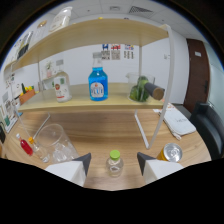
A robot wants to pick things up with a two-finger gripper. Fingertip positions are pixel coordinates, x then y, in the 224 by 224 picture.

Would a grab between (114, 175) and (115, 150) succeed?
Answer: Yes

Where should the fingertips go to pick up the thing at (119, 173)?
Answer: [[101, 167], [129, 161]]

